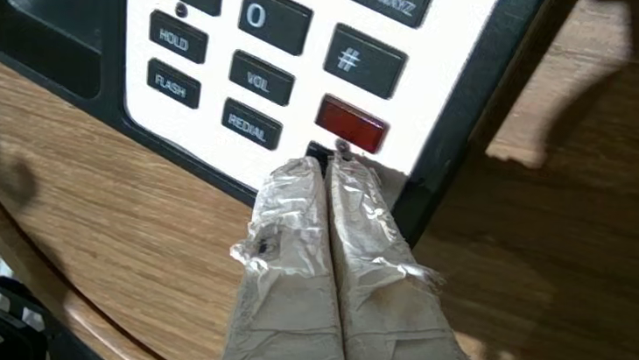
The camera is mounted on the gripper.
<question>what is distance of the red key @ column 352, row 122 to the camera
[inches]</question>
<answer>4.5</answer>
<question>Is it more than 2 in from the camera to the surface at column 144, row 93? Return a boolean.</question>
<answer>true</answer>
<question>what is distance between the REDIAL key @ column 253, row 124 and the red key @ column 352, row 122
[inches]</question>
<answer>0.9</answer>
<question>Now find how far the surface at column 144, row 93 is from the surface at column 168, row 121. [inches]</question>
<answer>0.3</answer>
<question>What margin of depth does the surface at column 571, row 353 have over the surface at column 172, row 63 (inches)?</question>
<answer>1.0</answer>
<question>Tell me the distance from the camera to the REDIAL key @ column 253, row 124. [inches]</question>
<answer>5.0</answer>
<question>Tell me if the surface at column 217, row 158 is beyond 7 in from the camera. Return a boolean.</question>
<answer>false</answer>
